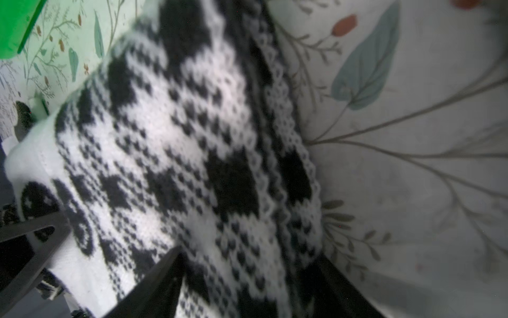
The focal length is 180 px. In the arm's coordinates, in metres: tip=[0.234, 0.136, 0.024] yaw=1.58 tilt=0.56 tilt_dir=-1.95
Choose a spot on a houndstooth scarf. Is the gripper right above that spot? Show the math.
Houndstooth scarf: pixel (168, 156)
Spot straight below the gripper: (248, 258)
Error right in the picture: about -0.022 m
Error up in the picture: about 0.055 m
Picture right, in the arm's axes = (cos(yaw), sin(yaw)) = (cos(1.58), sin(1.58)) = (-0.009, 1.000)
Picture up, in the arm's axes = (-sin(yaw), cos(yaw)) = (-1.000, -0.009)
Move = error right * picture right + error up * picture up = -0.022 * (-0.009, 1.000) + 0.055 * (-1.000, -0.009) = (-0.055, -0.022) m
New position = tip + move = (0.234, 0.136) + (-0.055, -0.022) = (0.179, 0.114) m
Distance to move = sqrt((-0.055)^2 + (-0.022)^2) = 0.059 m
Lined up (within 0.02 m)? 0.059 >= 0.02, so no
